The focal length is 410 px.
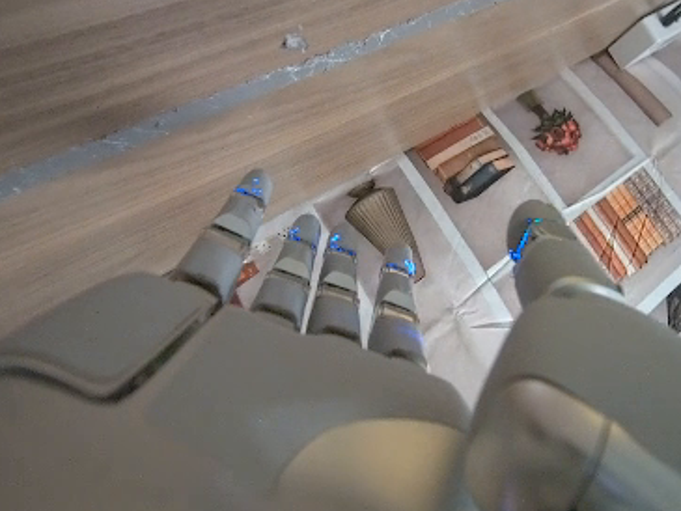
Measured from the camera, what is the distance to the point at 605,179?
1.942 ft

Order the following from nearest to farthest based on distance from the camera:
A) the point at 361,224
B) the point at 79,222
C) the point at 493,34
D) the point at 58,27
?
the point at 58,27 → the point at 79,222 → the point at 493,34 → the point at 361,224

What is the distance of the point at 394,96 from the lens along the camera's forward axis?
0.356 m

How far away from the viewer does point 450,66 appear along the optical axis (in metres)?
0.366

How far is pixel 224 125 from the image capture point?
9.75 inches

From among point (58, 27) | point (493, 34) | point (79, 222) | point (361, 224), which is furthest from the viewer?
point (361, 224)

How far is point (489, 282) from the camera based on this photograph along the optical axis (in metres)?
0.514

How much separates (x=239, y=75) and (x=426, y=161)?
36.6 centimetres

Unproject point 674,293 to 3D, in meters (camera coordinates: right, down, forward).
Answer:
(0.461, 0.048, 0.568)

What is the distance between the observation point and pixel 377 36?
0.255 meters

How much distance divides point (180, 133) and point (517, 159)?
0.481 metres

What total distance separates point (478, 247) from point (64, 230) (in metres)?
0.436

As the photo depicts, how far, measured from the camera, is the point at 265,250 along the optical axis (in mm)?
463

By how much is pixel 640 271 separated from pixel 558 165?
0.567ft

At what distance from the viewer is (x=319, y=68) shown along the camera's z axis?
0.813ft

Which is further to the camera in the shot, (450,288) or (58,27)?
(450,288)

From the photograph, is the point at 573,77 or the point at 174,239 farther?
the point at 573,77

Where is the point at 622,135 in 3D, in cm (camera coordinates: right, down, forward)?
(43.2, -17.1, 62.2)

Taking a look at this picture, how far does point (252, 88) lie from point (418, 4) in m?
0.114

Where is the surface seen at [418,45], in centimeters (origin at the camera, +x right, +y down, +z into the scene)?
(5.8, -14.4, 29.9)

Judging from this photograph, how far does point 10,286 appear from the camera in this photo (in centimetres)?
27.9

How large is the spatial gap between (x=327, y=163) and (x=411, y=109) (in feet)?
0.322
